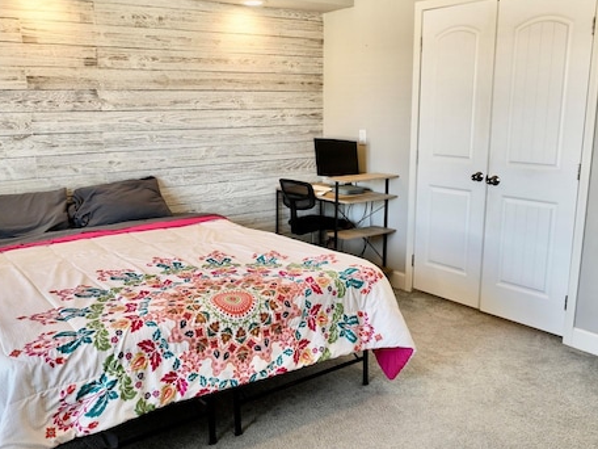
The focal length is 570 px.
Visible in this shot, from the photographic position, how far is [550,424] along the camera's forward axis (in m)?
2.58

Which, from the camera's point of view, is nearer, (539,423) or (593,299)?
(539,423)

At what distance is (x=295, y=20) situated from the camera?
4.74 m

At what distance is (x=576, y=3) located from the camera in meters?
3.18

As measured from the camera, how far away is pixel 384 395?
9.38ft

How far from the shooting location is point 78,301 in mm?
2313

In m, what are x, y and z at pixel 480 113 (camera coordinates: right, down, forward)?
(1.19, -0.72, 3.78)

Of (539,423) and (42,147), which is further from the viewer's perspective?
(42,147)

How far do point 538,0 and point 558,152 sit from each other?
2.90ft

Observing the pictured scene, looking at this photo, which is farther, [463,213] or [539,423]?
[463,213]

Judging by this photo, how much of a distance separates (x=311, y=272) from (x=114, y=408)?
105cm

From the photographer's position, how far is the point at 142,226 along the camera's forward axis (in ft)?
11.7

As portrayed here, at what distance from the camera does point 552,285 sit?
350 centimetres

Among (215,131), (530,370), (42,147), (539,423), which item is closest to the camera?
(539,423)

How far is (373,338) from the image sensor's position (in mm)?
2707

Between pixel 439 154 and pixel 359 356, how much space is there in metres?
1.64

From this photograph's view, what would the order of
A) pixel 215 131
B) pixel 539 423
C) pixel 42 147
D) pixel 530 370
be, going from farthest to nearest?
1. pixel 215 131
2. pixel 42 147
3. pixel 530 370
4. pixel 539 423

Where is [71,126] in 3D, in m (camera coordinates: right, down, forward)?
(-1.51, -0.65, 3.82)

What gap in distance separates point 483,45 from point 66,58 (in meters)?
2.69

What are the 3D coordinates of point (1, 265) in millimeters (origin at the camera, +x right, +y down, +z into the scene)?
(-1448, 202, 2781)

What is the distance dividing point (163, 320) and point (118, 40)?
8.18 feet

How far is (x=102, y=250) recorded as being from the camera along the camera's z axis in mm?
3074

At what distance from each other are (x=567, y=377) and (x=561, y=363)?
0.60 feet
